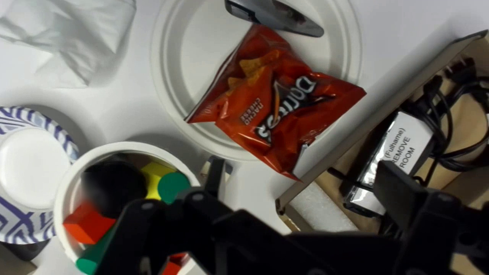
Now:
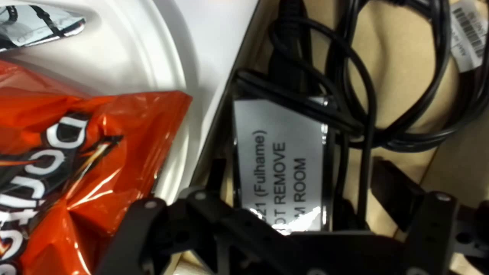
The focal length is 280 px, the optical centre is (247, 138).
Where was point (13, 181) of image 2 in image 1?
[287, 96]
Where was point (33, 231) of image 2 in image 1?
[281, 122]
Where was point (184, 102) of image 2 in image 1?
[363, 94]
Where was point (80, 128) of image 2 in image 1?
[310, 84]
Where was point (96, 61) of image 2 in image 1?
[312, 51]
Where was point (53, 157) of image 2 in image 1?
[300, 93]
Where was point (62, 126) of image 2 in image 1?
[303, 80]
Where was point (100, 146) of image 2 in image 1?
[320, 97]
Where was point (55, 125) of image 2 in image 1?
[300, 78]
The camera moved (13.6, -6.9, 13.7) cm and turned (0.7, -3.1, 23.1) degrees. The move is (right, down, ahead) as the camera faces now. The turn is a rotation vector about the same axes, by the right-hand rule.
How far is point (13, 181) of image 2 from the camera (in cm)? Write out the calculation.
Match in image 1: (287, 96)
Lens distortion: small
Corrected for the turn = (287, 96) rotated by (-0.7, 3.1, -23.1) degrees = (283, 84)
Parallax in x = 283 − 13 = 270 px
Pixels from centre = 283 − 247 = 36 px
Depth = (focal length × move right − pixels from centre × move ahead) ÷ parallax = (280 × 13.6 − 36 × 13.7) ÷ 270 = (3808 − 493.2) ÷ 270 = 3314.8 ÷ 270 = 12.3 cm
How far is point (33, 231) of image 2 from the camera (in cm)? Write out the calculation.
Match in image 1: (281, 122)
Lens distortion: small
Corrected for the turn = (281, 122) rotated by (-0.7, 3.1, -23.1) degrees = (288, 110)
Parallax in x = 288 − 33 = 255 px
Pixels from centre = 288 − 247 = 41 px
Depth = (focal length × move right − pixels from centre × move ahead) ÷ parallax = (280 × 13.6 − 41 × 13.7) ÷ 255 = (3808 − 561.7) ÷ 255 = 3246.3 ÷ 255 = 12.7 cm
